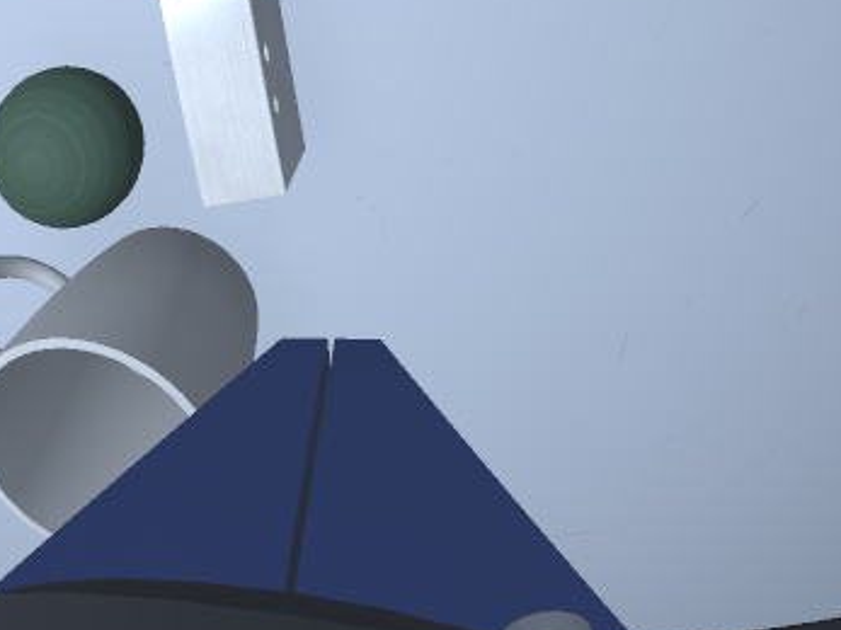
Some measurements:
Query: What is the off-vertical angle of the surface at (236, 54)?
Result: ~90 deg.
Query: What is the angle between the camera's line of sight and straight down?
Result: ~26 deg.
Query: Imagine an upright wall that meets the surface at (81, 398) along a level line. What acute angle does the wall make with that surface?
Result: ~3 deg.
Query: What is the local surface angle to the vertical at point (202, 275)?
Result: ~3 deg.
